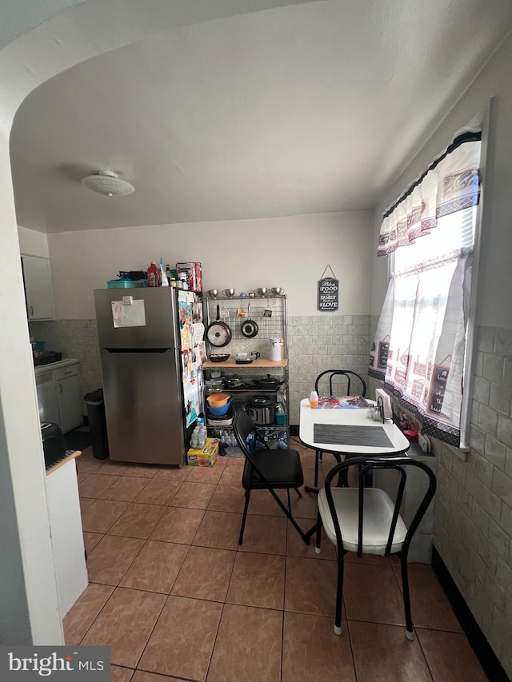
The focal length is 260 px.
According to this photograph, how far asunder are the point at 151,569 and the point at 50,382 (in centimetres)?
238

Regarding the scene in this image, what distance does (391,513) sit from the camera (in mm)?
1242

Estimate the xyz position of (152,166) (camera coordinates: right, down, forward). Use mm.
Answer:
(-706, -1189, 1750)

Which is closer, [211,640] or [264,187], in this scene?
[211,640]

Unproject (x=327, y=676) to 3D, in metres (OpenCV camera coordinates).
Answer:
(0.28, 1.31, 1.01)

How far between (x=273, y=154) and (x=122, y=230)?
7.07ft

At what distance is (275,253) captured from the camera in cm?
284

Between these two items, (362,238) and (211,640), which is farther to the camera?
(362,238)

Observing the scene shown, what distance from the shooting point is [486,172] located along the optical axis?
106 centimetres

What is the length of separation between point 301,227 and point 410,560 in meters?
2.84

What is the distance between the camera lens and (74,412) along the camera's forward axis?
3.21 metres

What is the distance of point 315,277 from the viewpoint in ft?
9.25

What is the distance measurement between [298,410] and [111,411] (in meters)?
1.96

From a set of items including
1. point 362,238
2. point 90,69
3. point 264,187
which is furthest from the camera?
point 362,238

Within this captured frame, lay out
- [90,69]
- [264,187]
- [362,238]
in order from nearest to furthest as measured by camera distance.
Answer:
[90,69]
[264,187]
[362,238]

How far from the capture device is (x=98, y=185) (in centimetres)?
182

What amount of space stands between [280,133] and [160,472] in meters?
2.77

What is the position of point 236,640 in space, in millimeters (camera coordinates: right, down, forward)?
(-85, 1304, 1116)

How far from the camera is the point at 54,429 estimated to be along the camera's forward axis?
4.15 feet

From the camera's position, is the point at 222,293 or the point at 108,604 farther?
the point at 222,293

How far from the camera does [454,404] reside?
47.9 inches

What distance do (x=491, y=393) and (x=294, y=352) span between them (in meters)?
1.95

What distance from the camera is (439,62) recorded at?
3.44 feet
